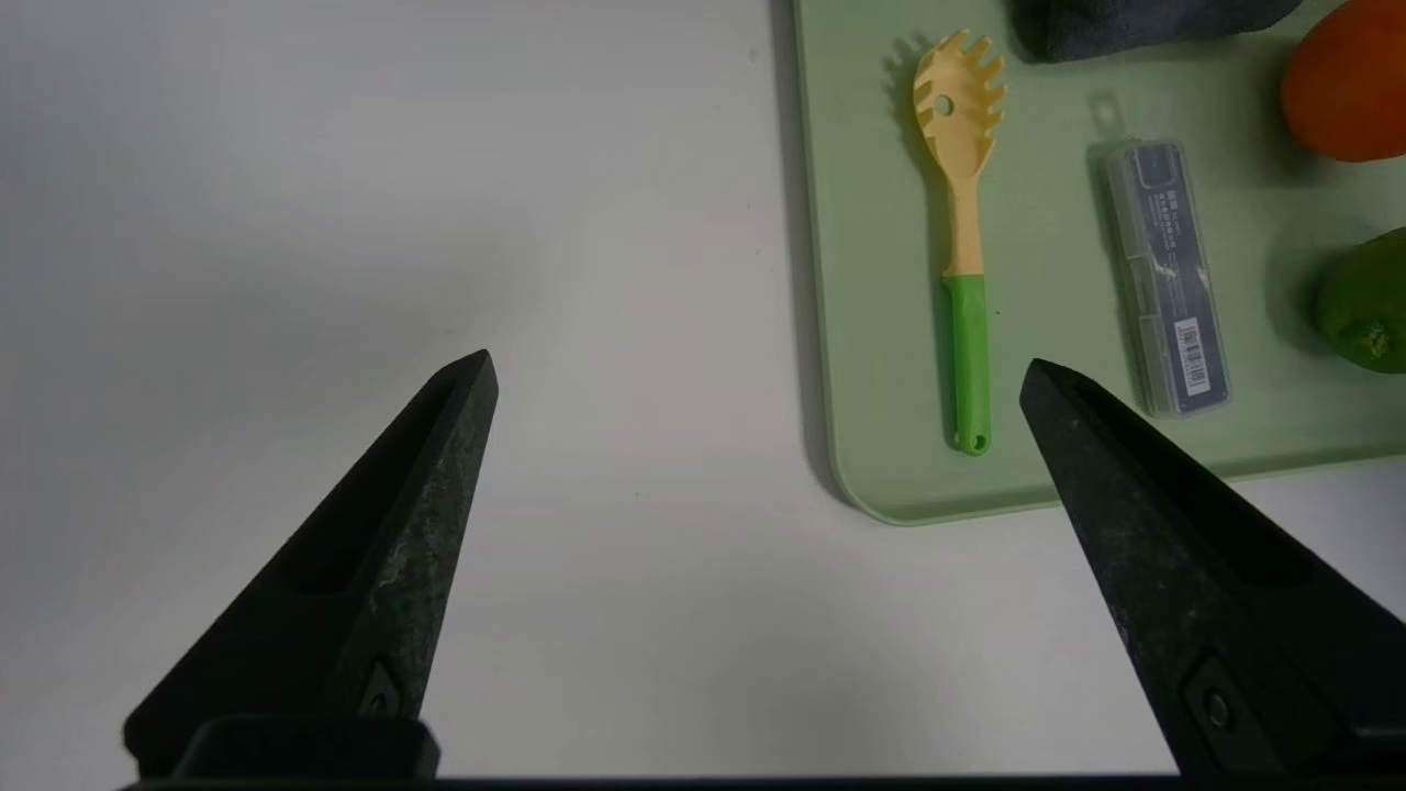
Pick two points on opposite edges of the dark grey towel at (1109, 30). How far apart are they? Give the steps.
Physical size ~ 10.2 cm
Opposite edges: (1016, 30), (1249, 30)
Size in pixels = 1249 - 1016 = 233 px
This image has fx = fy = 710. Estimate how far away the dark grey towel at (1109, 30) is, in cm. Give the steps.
Distance = focal length * physical size / size in pixels = 710 * 10.2 / 233 = 31.1 cm
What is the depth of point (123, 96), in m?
0.243
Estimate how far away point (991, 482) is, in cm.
31.1
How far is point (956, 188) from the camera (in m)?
0.298
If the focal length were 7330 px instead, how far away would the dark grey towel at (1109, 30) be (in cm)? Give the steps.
Distance = focal length * physical size / size in pixels = 7330 * 10.2 / 233 = 320.9 cm
